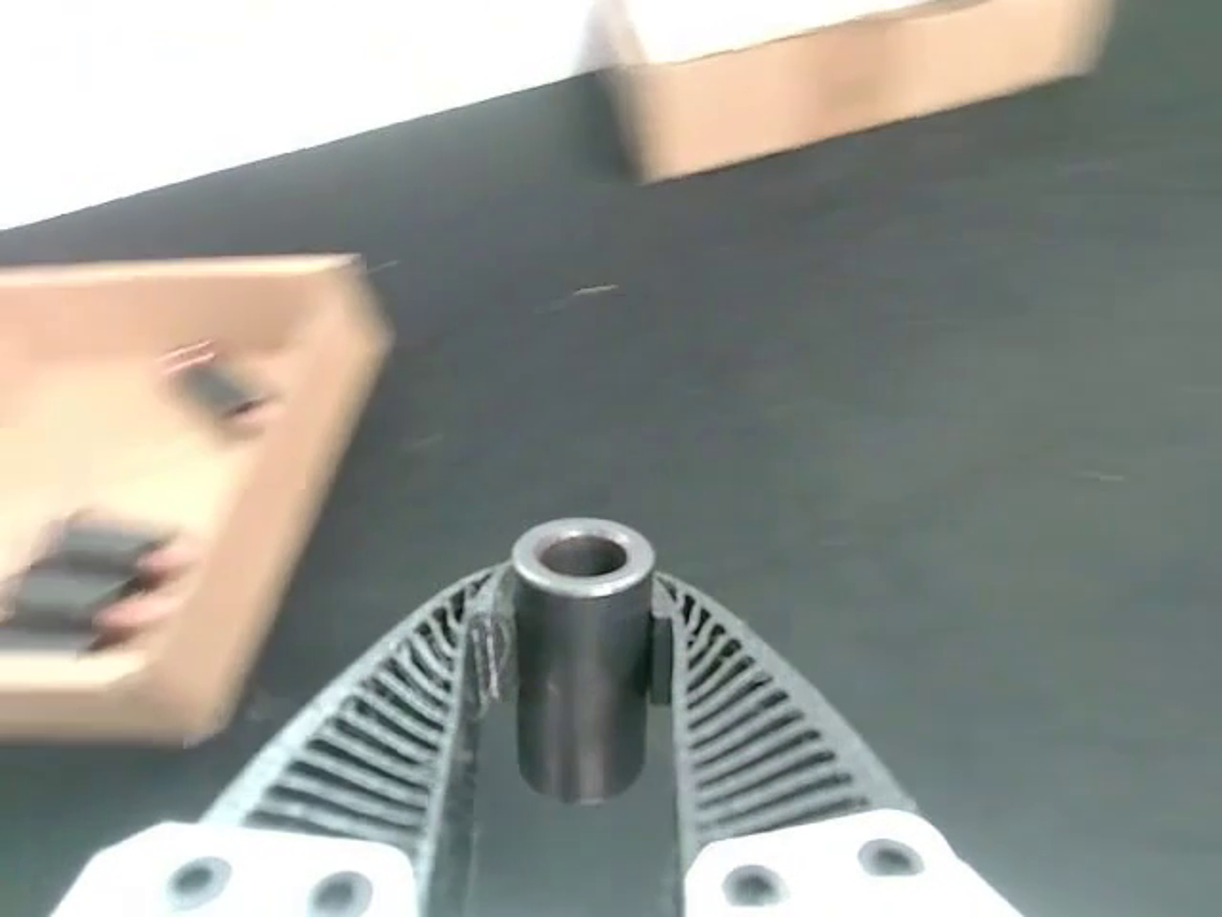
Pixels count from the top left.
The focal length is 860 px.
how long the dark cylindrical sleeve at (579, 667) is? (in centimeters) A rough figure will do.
4 cm end to end.

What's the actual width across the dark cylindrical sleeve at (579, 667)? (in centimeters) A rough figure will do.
2 cm wide.

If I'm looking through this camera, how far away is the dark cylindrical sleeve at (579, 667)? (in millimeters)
The dark cylindrical sleeve at (579, 667) sits about 119 mm away.

